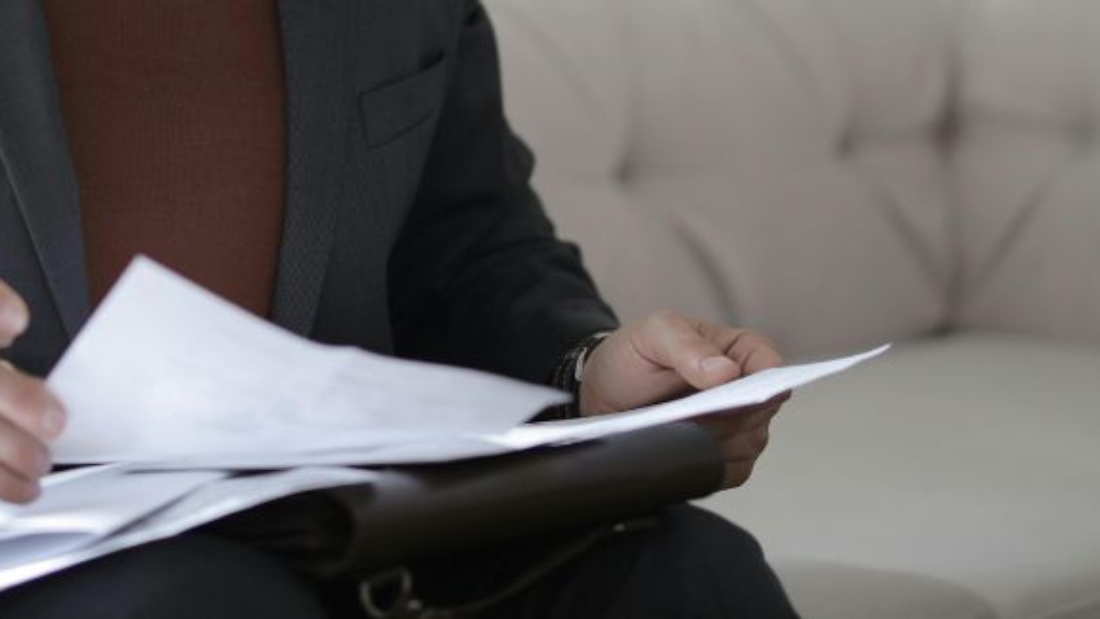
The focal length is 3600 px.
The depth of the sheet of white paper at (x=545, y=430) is 183 cm.
